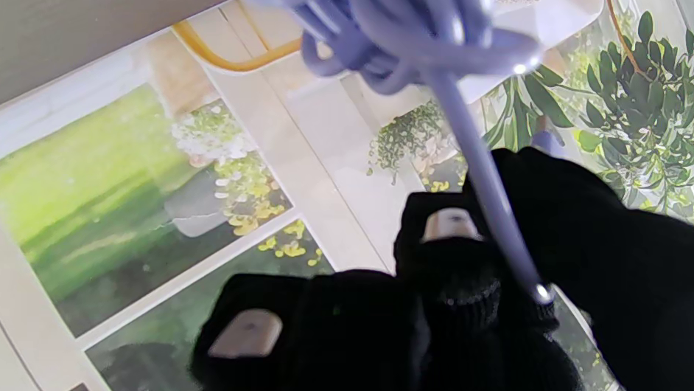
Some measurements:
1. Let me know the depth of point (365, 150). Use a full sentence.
From the viewpoint of this photo, point (365, 150) is 0.427 metres away.
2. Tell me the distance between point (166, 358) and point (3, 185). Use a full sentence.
The distance separating point (166, 358) and point (3, 185) is roughly 0.208 metres.
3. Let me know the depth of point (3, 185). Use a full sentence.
Relative to the camera, point (3, 185) sits at a depth of 0.393 metres.
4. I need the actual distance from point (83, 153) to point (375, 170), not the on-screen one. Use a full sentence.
Measured in 3D, the distance from point (83, 153) to point (375, 170) is 0.270 metres.
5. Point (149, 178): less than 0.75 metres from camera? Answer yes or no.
Yes
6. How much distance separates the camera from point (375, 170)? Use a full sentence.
Along the camera's viewing axis, point (375, 170) is 0.428 metres out.
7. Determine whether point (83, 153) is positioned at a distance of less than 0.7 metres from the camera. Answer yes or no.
Yes
